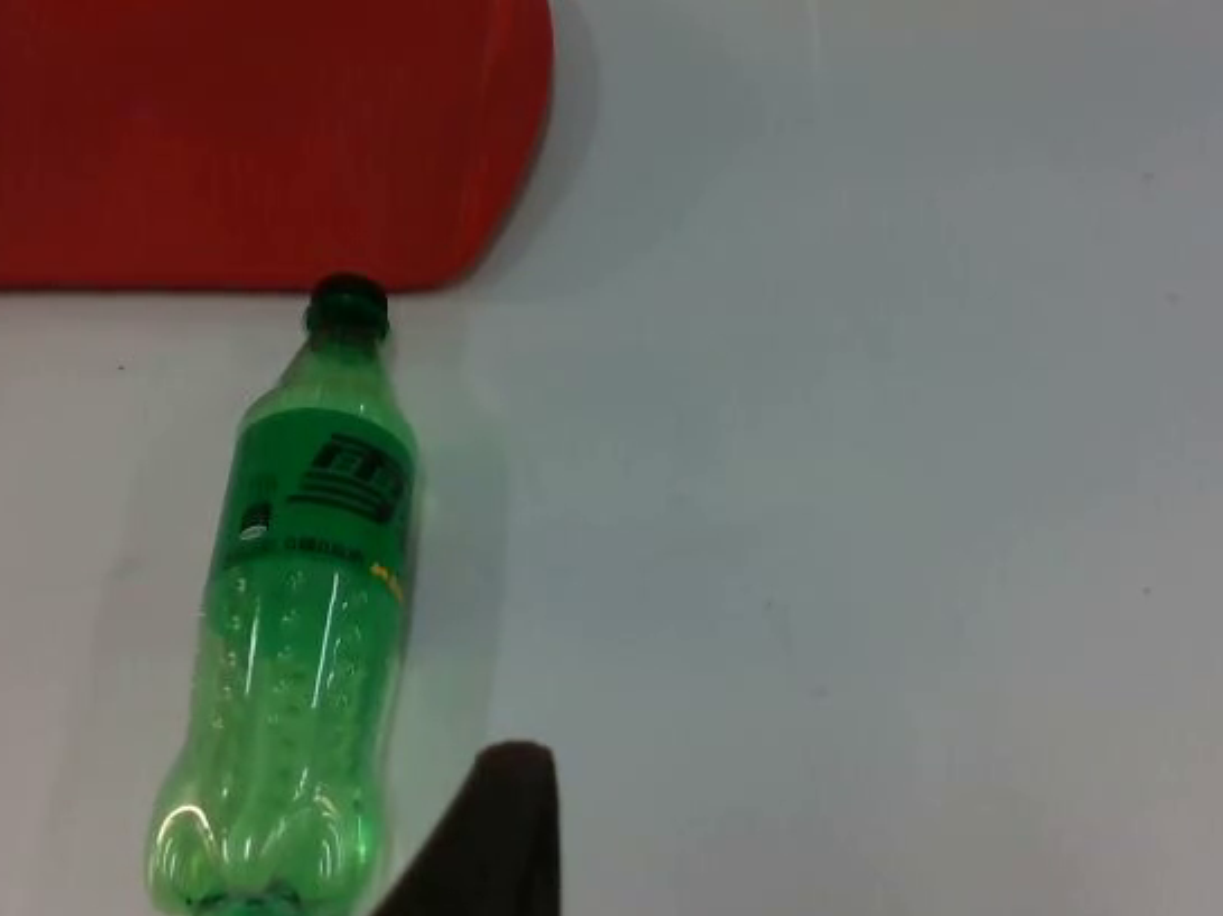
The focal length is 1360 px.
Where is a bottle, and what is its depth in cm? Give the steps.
Position in the image: (267, 836)
Opposite edges: (208, 592), (404, 636)
Apparent span = √((404 − 208)² + (636 − 592)²) = 201 px
Physical span ≈ 6.1 cm
Depth = focal length × physical span ÷ apparent span = 1360 × 6.1 ÷ 201 = 41.3 cm
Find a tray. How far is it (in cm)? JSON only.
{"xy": [137, 115], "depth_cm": 64.7}
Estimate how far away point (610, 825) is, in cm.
41.9
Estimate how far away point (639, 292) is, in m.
0.570
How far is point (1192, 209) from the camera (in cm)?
59.0
